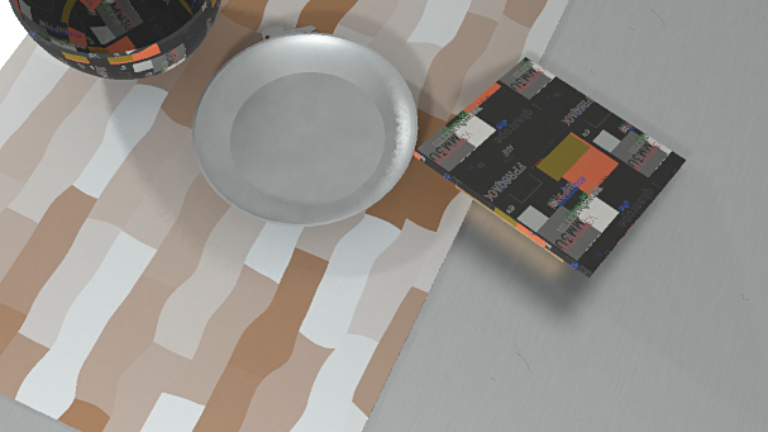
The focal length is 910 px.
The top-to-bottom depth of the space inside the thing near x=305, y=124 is 18 millimetres.
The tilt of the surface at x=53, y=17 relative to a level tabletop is 58 degrees.
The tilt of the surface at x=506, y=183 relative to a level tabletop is 17 degrees.
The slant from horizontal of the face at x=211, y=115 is 37 degrees.
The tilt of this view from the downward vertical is 26 degrees.
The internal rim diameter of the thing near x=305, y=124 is 171 millimetres.
